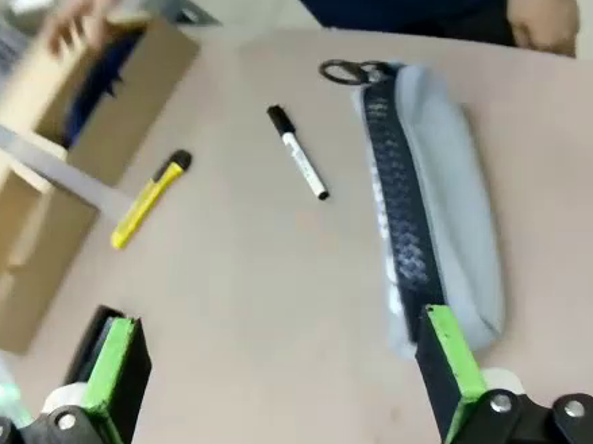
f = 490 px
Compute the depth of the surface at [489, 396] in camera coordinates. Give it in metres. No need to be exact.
Along the camera's viewing axis, the surface at [489, 396] is 0.10 m out.
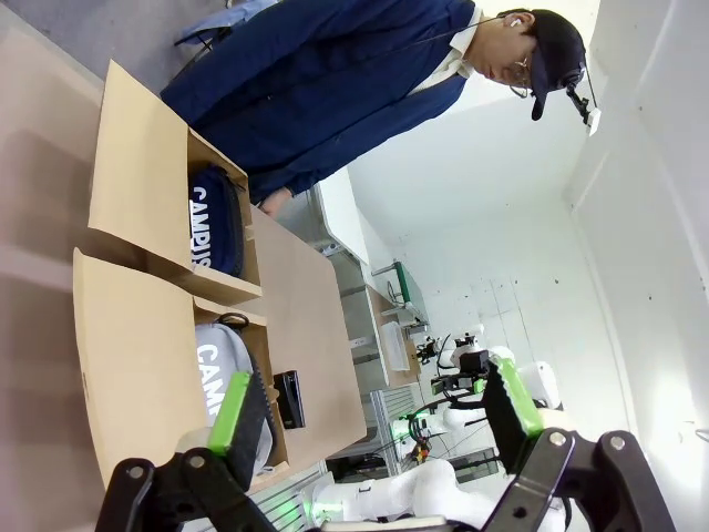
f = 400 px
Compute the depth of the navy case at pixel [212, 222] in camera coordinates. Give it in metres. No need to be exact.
Along the camera's viewing axis, the navy case at pixel [212, 222] is 0.61 m out.
